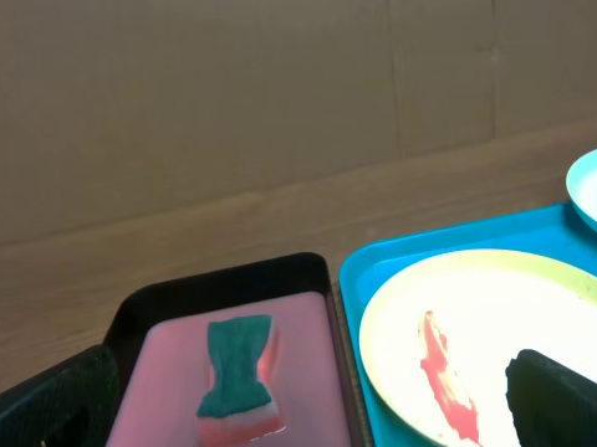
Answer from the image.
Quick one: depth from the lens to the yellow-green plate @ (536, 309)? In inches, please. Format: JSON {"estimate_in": 12}
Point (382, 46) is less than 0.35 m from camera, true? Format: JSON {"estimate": false}
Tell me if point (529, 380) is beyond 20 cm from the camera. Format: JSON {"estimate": false}
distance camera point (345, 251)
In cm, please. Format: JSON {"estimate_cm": 43}
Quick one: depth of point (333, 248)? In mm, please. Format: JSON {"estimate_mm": 442}
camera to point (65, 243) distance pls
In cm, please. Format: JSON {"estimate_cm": 61}
